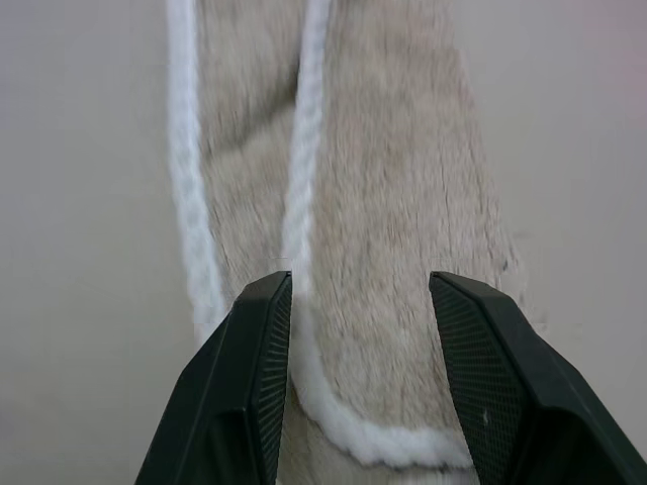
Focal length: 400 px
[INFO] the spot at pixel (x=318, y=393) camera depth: 10 cm.
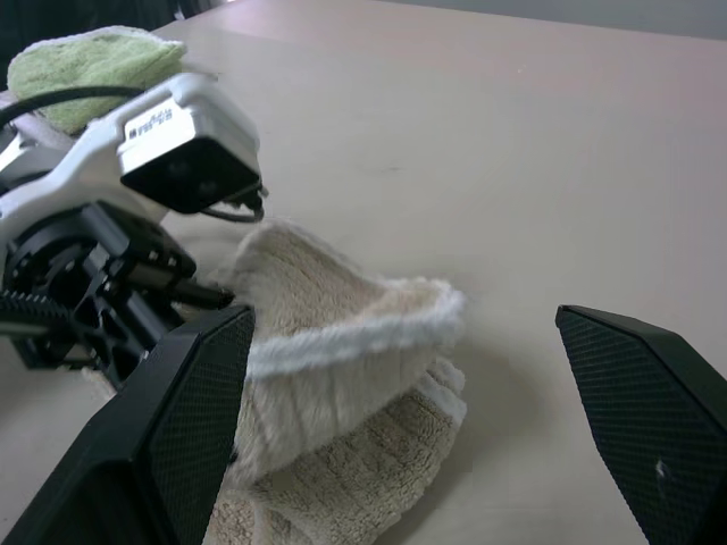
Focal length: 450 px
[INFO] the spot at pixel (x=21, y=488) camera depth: 22 cm.
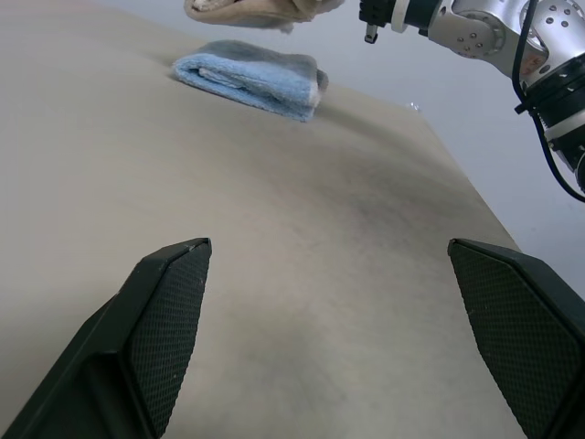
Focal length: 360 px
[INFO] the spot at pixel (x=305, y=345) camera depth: 17 cm.
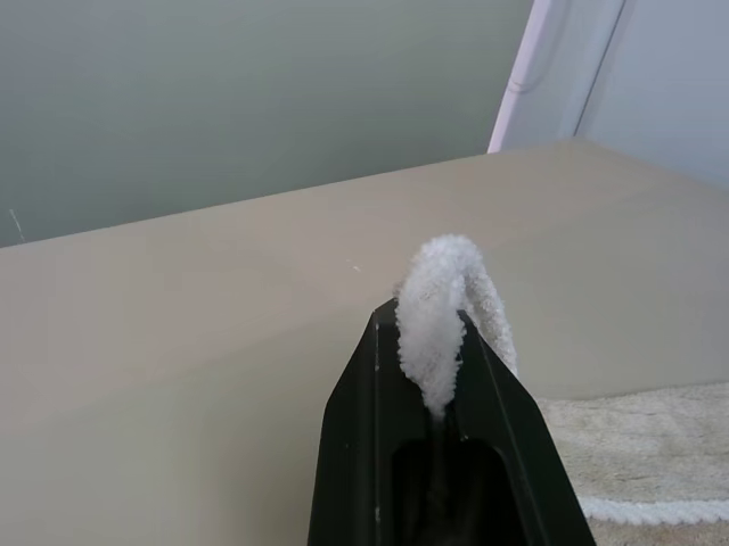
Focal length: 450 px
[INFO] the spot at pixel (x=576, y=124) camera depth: 91 cm.
